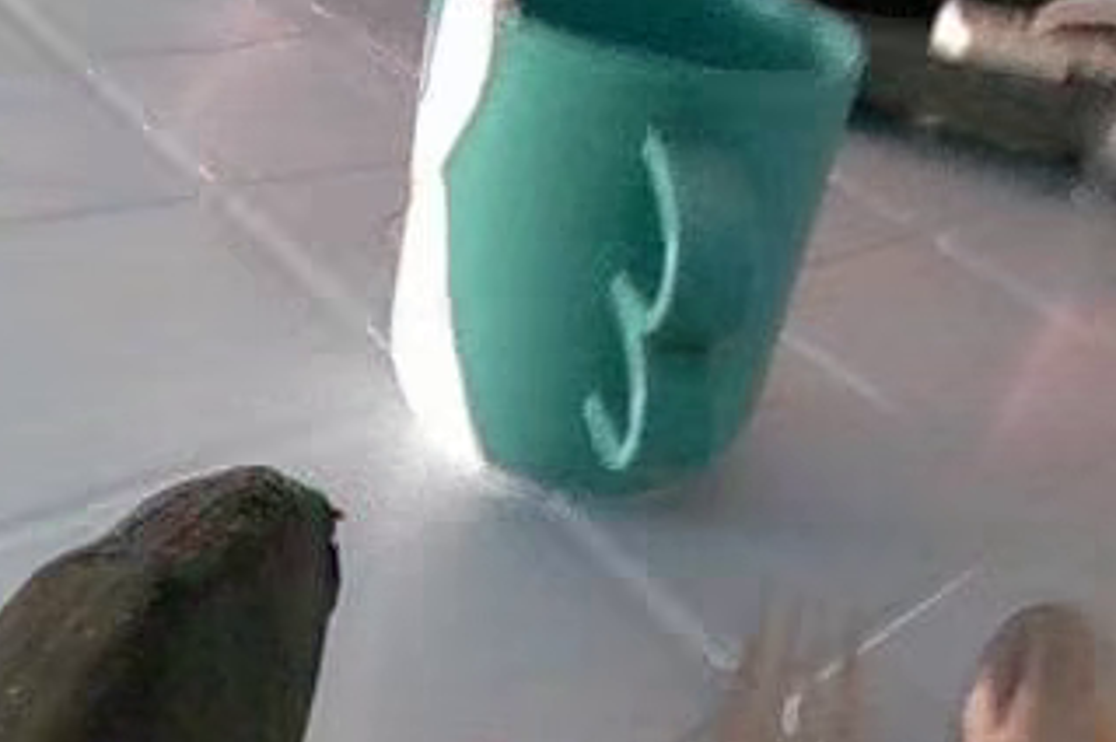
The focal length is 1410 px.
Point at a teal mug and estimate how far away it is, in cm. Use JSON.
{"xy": [634, 113], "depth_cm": 22.7}
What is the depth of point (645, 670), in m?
0.248
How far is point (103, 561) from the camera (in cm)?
8.0
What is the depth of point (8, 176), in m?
0.361
